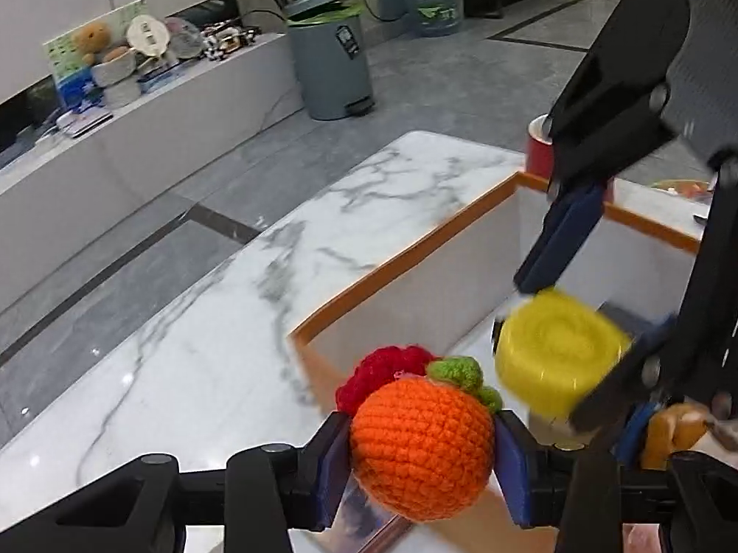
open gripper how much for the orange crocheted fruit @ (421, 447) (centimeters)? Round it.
4 centimeters
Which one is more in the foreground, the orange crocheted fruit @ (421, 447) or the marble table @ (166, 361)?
The orange crocheted fruit
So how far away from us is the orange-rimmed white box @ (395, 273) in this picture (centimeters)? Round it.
35 centimeters
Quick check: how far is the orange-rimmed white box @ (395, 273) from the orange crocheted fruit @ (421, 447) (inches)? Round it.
9 inches
